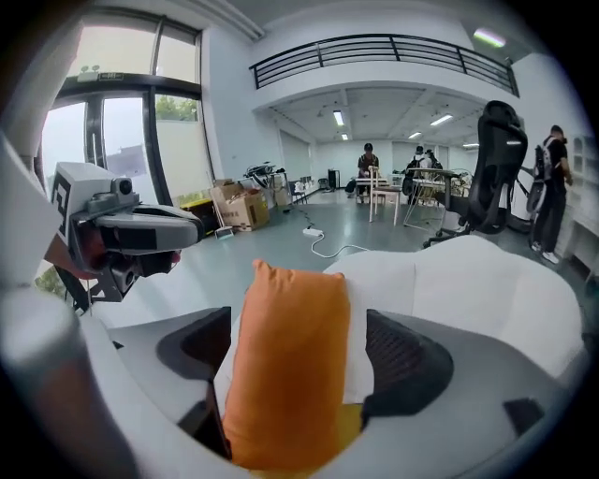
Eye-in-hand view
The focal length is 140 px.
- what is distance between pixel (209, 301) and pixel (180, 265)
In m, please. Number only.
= 0.89
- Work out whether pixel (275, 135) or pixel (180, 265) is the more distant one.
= pixel (275, 135)
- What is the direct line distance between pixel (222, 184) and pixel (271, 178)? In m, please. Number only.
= 0.93
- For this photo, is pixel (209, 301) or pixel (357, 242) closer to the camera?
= pixel (209, 301)
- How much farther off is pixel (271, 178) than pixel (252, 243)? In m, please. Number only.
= 0.93
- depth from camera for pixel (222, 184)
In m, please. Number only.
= 1.90
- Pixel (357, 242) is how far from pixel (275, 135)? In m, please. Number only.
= 4.00
